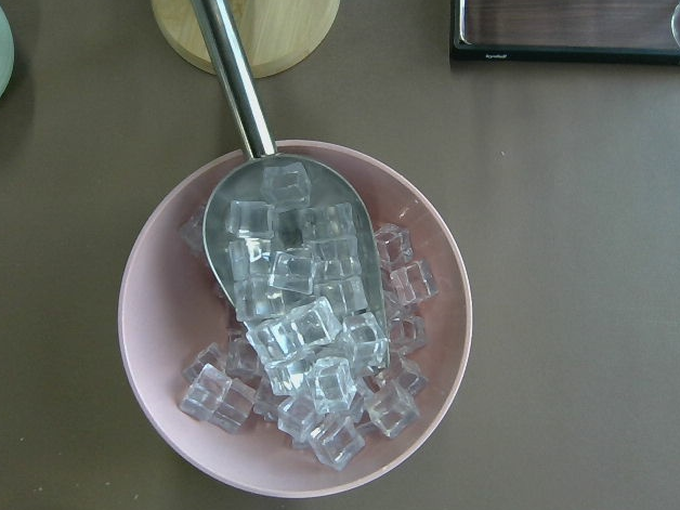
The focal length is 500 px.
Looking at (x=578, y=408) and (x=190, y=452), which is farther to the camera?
(x=578, y=408)

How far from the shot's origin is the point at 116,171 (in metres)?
0.39

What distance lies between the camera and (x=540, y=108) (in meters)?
0.39

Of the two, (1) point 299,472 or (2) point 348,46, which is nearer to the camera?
(1) point 299,472

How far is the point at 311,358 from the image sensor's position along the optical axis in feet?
0.95

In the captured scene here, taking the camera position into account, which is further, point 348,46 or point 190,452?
point 348,46

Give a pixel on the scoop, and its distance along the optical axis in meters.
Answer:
(284, 246), 0.298 meters

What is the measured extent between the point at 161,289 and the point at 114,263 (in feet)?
0.31

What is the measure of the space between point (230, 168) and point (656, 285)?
0.32 m

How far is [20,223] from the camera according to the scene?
38.9 centimetres

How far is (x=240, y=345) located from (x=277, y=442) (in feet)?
0.22

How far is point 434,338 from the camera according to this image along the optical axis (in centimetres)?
32.2

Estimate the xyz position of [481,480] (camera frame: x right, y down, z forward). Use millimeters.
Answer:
(102, 163, 363)

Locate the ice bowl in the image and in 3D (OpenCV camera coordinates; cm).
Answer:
(153, 310), at (-11.4, 3.4, 30.7)

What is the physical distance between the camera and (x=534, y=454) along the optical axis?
364 mm

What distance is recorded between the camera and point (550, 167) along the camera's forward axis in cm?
38.1

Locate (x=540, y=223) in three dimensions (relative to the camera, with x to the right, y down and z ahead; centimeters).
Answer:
(15.1, -2.4, 37.7)

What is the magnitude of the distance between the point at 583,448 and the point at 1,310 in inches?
17.63

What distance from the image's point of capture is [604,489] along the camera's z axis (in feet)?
1.18
